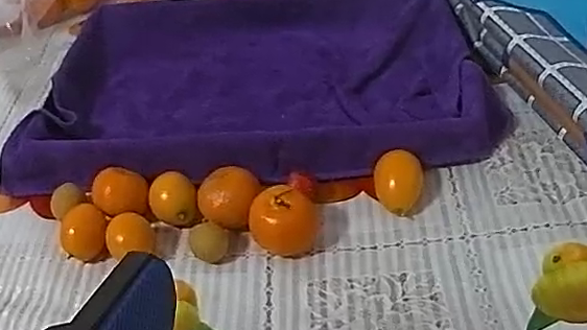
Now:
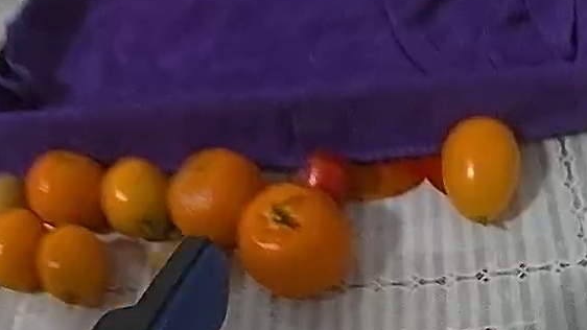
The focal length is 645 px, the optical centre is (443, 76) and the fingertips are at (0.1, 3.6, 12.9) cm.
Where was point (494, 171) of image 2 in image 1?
[407, 183]
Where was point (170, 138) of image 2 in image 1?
[194, 160]
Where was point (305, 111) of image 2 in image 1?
[287, 144]
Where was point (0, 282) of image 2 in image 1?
[71, 255]
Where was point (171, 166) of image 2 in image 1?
[199, 177]
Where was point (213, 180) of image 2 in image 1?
[230, 185]
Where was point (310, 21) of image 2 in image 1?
[279, 92]
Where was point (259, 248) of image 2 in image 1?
[265, 222]
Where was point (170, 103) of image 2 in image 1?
[190, 139]
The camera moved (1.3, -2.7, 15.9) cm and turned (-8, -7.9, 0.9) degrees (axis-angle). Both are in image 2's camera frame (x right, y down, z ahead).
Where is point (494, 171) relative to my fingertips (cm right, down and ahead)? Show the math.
In image 1: (407, 183)
Lens distortion: small
Without the rotation = (407, 183) rotated by (8, 7.9, -0.9) degrees = (497, 92)
Shift in y = 92 - 171 = -79 px
Pixels from centre = 92 - 76 = 16 px
Depth = (focal length * move down - pixels from centre * move ahead) / shift = (645 * (-2.7) - 16 * 15.9) / (-79) = (-1741.5 - 254.4) / (-79) = -1995.9 / (-79) = 25.3 cm
Right of the camera = (x - centre x) * depth / focal length = (494 - 443) * 25.3 / 645 = 2.0 cm
Down from the camera = (y - centre y) * depth / focal length = (171 - 76) * 25.3 / 645 = 3.7 cm
Offset = (right, down, depth) - fingertips = (2.0, 3.7, 25.3) - (0.1, 3.6, 12.9) = (1.9, 0.1, 12.4) cm
Would closing now pinch that exact spot? no
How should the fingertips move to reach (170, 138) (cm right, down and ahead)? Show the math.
In image 1: (194, 160)
Lens distortion: large, but it has little effect on this depth
Without the rotation = (194, 160) rotated by (8, 7.9, -0.9) degrees = (294, 71)
Shift in x = 294 - 170 = 124 px
Pixels from centre = 294 - 443 = -149 px
Depth = (focal length * move right - pixels from centre * move ahead) / shift = (645 * 1.3 - (-149) * 15.9) / 124 = (838.5 - (-2369.1)) / 124 = 3207.6 / 124 = 25.9 cm
Right of the camera: about -11.7 cm
Down from the camera: about 2.7 cm
Offset = (right, down, depth) - fingertips = (-11.7, 2.7, 25.9) - (0.1, 3.6, 12.9) = (-11.8, -0.9, 13.0) cm
Would closing now pinch that exact spot? no
